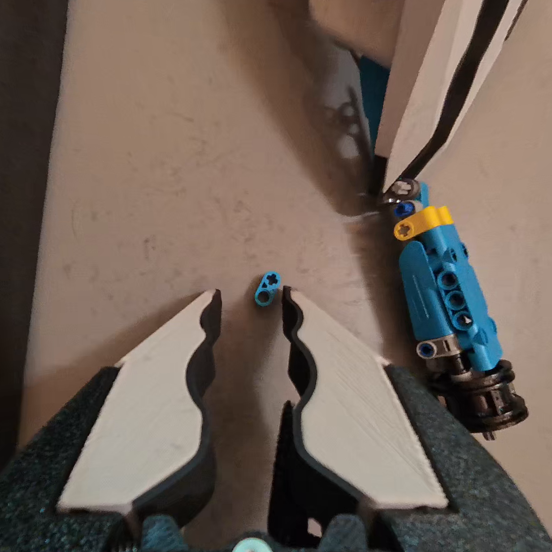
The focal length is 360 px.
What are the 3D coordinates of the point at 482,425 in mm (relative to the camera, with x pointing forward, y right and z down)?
(131, 76, 57)

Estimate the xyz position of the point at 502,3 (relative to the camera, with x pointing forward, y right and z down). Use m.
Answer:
(0.145, 0.076, -0.090)

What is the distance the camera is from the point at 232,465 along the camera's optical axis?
0.470 feet

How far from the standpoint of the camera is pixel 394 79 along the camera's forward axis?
0.132 meters

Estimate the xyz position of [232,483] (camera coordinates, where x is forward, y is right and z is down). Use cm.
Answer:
(14.2, -1.9, 9.0)

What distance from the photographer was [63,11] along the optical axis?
0.533 ft

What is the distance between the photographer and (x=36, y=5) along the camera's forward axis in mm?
152

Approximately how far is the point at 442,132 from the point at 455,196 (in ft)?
0.114

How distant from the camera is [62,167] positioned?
155mm

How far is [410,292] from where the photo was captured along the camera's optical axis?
0.487 ft

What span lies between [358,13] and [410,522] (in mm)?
153

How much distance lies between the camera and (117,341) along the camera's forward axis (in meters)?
0.146

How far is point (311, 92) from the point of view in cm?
17.7

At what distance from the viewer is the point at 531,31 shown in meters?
0.197
